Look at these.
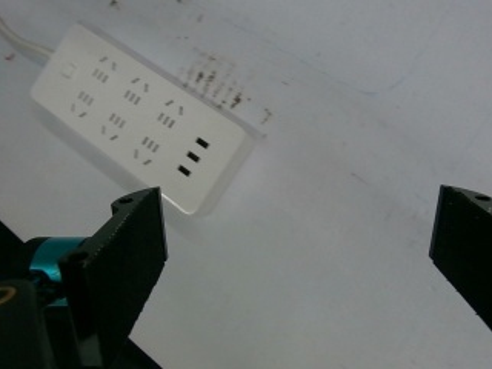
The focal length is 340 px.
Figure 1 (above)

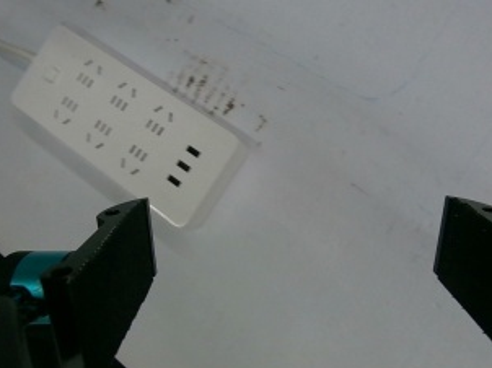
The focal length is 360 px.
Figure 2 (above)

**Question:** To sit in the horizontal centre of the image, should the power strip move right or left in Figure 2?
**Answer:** right

